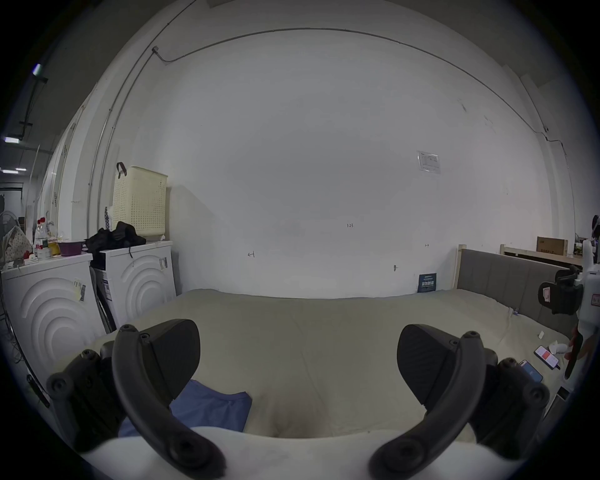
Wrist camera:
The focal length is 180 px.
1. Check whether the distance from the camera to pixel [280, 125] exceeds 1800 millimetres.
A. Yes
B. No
B
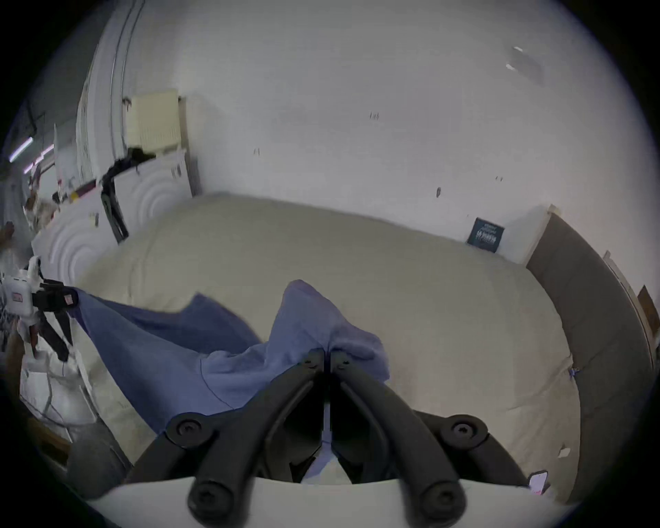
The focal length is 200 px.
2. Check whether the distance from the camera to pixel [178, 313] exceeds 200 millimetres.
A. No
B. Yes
B
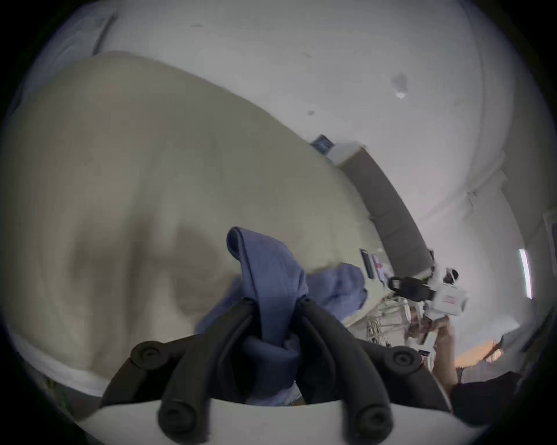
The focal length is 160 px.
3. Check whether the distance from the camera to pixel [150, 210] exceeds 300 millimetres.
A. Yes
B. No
B
